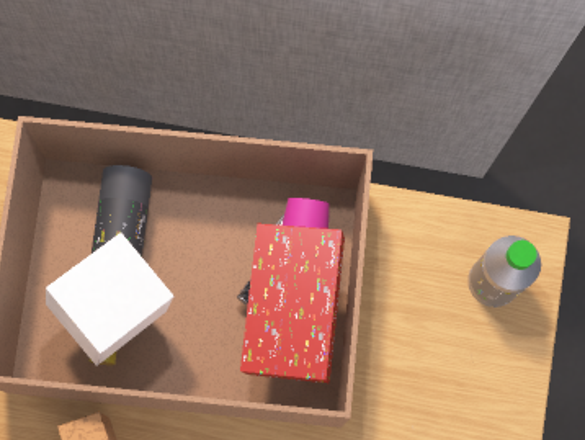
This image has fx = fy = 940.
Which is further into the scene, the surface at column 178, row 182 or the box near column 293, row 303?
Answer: surface at column 178, row 182
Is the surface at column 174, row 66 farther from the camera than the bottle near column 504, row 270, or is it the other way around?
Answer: surface at column 174, row 66
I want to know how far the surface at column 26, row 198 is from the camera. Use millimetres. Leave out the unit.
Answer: 1102
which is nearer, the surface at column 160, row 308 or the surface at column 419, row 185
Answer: surface at column 160, row 308
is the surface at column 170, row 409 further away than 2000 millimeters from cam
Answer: No.
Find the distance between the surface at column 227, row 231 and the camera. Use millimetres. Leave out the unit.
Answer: 1155
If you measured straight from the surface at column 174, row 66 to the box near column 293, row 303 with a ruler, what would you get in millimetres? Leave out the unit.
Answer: 814
